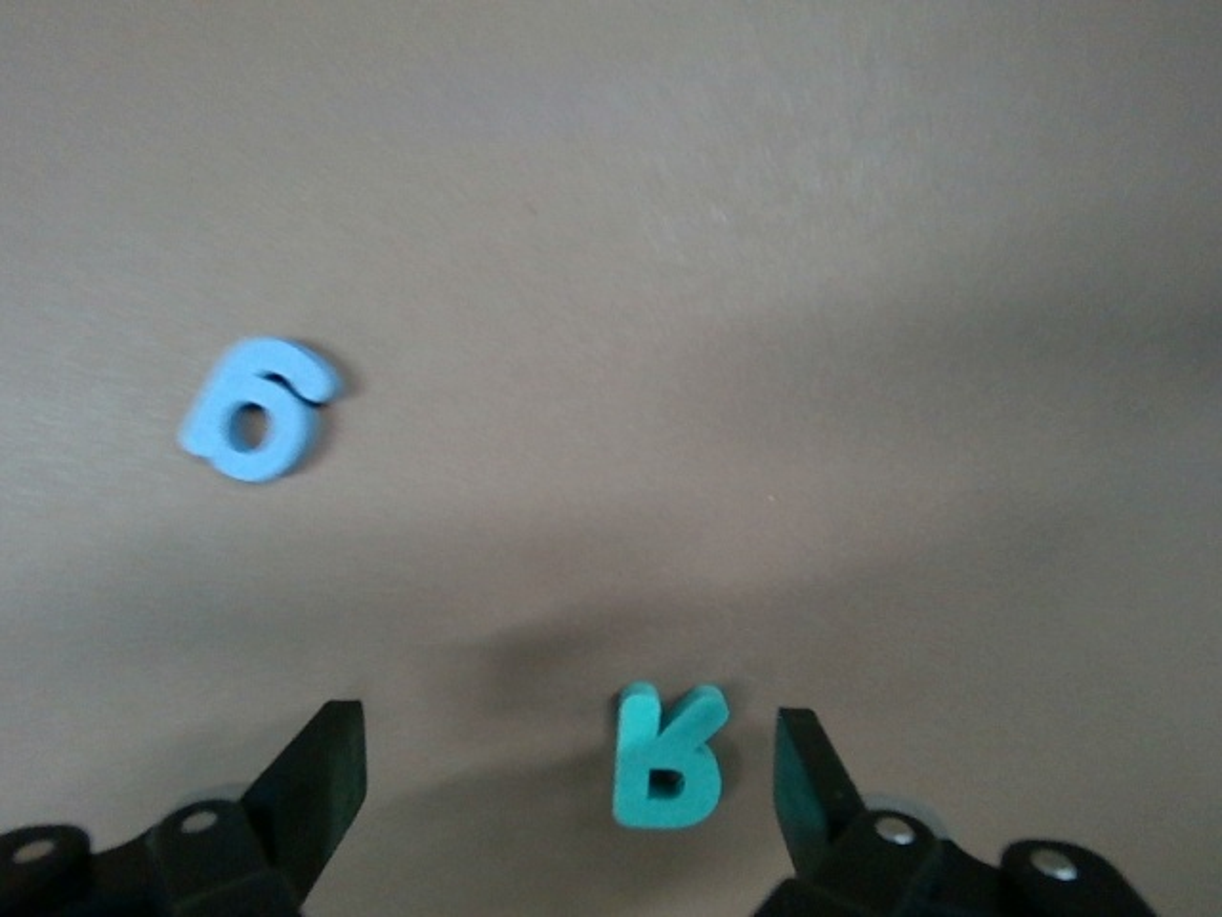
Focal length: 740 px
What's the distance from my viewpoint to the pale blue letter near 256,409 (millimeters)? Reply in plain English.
Judging by eye, the pale blue letter near 256,409 is 167 mm from the camera.
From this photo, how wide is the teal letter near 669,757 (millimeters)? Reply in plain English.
The teal letter near 669,757 measures 24 mm across.
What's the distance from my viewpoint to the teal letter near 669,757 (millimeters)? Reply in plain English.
The z-distance from the camera to the teal letter near 669,757 is 174 mm.
